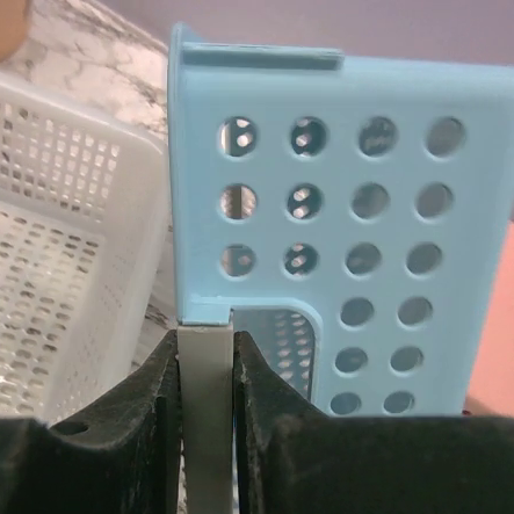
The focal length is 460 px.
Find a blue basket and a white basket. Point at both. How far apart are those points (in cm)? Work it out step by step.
Blue basket: at (346, 186), depth ≈ 10.8 cm
White basket: at (13, 205), depth ≈ 40.3 cm
Offset across the image ≈ 22.7 cm
Depth offset = 40.3 − 10.8 = 29.5 cm
Distance = √(offset across the image² + depth offset²) = √(22.7² + 29.5²) = 37.2 cm
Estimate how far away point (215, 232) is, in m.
0.110
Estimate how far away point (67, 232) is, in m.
0.409
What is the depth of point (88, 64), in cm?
53.3
